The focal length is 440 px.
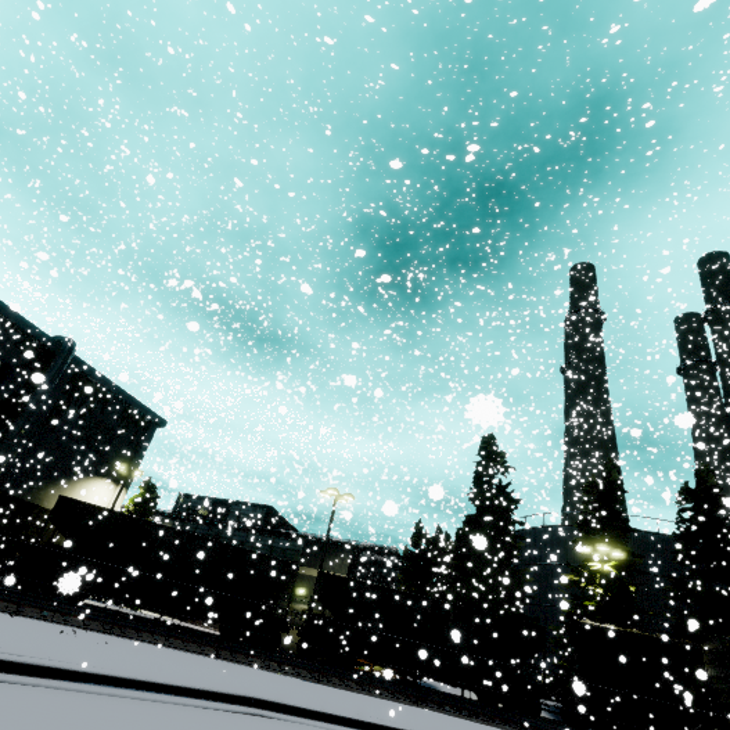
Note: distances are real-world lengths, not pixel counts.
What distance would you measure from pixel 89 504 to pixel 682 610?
35565mm

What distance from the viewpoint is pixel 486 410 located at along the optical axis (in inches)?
67.6

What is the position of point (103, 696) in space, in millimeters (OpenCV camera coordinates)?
(-4725, 5997, 7430)

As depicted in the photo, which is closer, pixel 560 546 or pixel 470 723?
pixel 470 723

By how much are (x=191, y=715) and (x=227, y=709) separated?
4.06 feet

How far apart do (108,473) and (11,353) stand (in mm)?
12613

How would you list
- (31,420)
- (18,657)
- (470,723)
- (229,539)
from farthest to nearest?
(229,539)
(31,420)
(470,723)
(18,657)

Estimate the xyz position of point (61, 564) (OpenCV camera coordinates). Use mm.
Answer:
(-13524, 8969, 18530)

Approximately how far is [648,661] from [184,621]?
30187 mm

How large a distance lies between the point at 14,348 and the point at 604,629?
132 ft

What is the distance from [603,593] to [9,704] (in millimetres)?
29473

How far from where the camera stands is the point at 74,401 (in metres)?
34.1

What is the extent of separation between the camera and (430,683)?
96.9ft

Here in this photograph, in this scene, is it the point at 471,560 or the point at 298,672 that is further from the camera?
the point at 471,560

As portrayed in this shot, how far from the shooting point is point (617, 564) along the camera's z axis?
28048mm

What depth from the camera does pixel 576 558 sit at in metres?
34.8

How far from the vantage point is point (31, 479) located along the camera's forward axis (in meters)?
30.7

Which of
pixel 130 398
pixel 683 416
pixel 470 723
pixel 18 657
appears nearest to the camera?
pixel 683 416

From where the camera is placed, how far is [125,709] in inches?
274

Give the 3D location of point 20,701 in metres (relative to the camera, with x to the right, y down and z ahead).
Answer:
(-5.08, 4.98, 5.99)

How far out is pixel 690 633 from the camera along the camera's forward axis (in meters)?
28.1

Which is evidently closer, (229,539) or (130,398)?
(229,539)

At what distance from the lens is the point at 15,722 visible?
5208 mm
